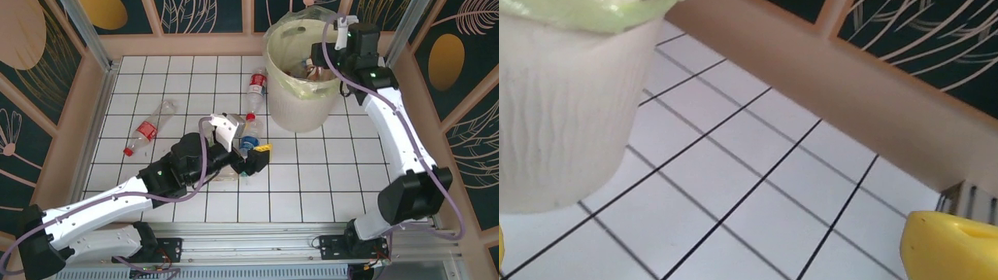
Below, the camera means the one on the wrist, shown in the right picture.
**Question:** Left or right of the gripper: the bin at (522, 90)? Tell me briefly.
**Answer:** Confirmed: left.

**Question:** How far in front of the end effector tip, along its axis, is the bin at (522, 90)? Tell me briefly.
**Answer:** 20.3 centimeters in the pointing direction.

